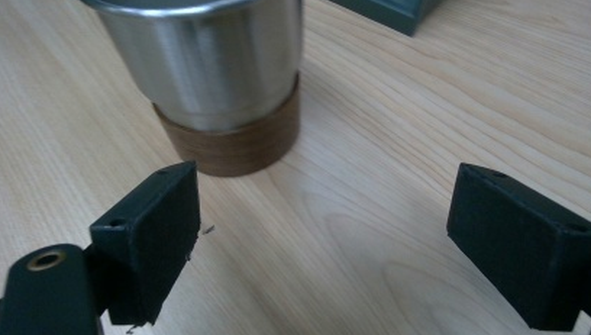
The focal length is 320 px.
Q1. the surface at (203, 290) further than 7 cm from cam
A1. yes

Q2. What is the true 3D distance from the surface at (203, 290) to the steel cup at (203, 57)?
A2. about 8.6 cm

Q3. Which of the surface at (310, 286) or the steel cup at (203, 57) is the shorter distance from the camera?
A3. the steel cup at (203, 57)

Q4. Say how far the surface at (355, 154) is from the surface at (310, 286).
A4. about 6.8 cm

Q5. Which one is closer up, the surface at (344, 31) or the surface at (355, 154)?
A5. the surface at (355, 154)

